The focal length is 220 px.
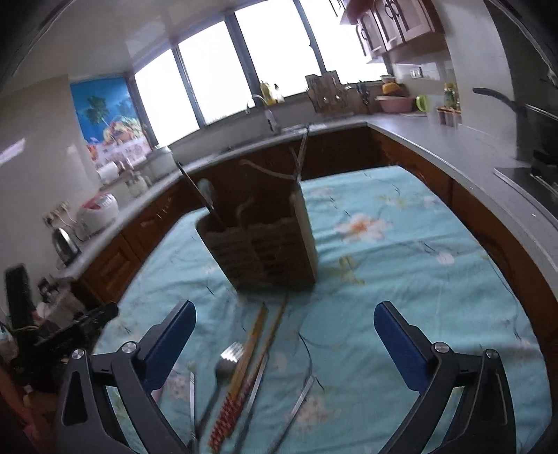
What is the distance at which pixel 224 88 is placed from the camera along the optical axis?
1.707m

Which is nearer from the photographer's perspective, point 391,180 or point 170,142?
point 391,180

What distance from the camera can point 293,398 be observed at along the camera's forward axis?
7.34 inches

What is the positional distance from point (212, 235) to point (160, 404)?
0.873ft

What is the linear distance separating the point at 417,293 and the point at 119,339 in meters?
0.549

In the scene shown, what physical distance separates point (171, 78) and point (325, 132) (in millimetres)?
1866

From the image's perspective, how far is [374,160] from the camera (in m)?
1.224

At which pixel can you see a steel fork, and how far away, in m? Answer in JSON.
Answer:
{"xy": [223, 363], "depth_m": 0.239}

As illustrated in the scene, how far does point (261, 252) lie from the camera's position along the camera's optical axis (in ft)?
0.977

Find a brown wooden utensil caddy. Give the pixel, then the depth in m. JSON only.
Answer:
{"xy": [265, 251], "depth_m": 0.296}

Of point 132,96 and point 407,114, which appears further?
point 132,96

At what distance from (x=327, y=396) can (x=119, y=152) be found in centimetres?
240.9

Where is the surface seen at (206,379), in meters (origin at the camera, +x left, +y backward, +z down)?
(0.101, -0.226, 0.185)

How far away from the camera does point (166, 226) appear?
1339 mm

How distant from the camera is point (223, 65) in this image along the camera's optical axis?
1.549 metres

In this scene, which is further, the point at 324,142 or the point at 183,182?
the point at 183,182

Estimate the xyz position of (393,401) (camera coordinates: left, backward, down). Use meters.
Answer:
(-0.110, -0.146, 0.161)

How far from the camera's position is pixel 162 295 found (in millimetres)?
397

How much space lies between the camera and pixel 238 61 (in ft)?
4.975
